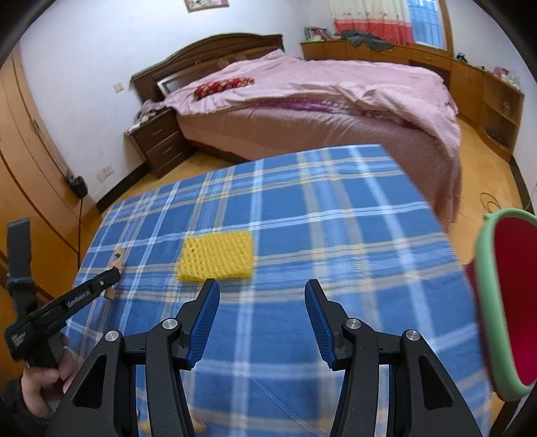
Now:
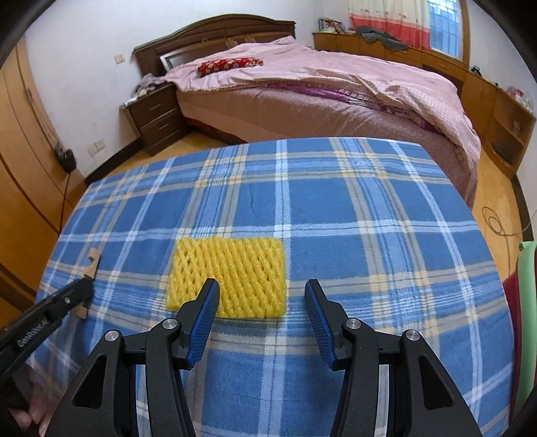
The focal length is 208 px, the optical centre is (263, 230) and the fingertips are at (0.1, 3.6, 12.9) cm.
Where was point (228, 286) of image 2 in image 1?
[216, 260]
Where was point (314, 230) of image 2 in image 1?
[276, 223]
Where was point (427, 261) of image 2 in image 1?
[365, 236]
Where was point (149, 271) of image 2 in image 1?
[166, 261]
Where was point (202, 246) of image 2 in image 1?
[201, 241]
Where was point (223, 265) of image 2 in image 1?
[214, 250]
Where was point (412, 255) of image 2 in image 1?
[352, 233]
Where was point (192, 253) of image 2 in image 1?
[194, 245]
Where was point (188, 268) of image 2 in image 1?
[192, 254]
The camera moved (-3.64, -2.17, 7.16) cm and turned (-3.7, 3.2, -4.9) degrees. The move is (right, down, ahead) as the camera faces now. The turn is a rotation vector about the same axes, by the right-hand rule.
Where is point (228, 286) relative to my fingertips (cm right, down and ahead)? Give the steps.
Same point in image 1: (216, 260)
Lens distortion: small
Without the rotation = (216, 260) rotated by (3.7, -3.2, 4.9) degrees = (202, 242)
Shift in y = 242 − 286 = -44 px
Pixels from centre = 242 − 230 = 12 px
Depth = (focal length × move down − pixels from centre × move ahead) / shift = (208 × (-2.17) − 12 × 7.16) / (-44) = (-451.36 − 85.92) / (-44) = -537.28 / (-44) = 12.2 cm
Right of the camera ≈ -2.2 cm
Down from the camera ≈ 3.4 cm
Offset = (right, down, depth) − fingertips = (-2.2, 3.4, 12.2) − (0.1, 3.6, 12.9) = (-2.3, -0.2, -0.7) cm
Between the fingers? maybe
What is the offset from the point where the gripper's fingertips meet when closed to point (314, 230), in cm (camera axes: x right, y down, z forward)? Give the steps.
Same point in image 1: (276, 223)
Lens distortion: small
Without the rotation = (276, 223) rotated by (3.7, -3.2, 4.9) degrees = (266, 210)
Shift in x = 266 − 314 = -48 px
Pixels from centre = 266 − 263 = 3 px
Depth = (focal length × move right − pixels from centre × move ahead) / shift = (208 × (-3.64) − 3 × 7.16) / (-48) = (-757.12 − 21.48) / (-48) = -778.6 / (-48) = 16.2 cm
Right of the camera = (x − centre x) × depth / focal length = (314 − 263) × 16.2 / 208 = 4.0 cm
Down from the camera = (y − centre y) × depth / focal length = (230 − 230) × 16.2 / 208 = 0.0 cm
Offset = (right, down, depth) − fingertips = (4.0, 0.0, 16.2) − (0.1, 3.6, 12.9) = (3.9, -3.6, 3.3) cm
Between the fingers? no
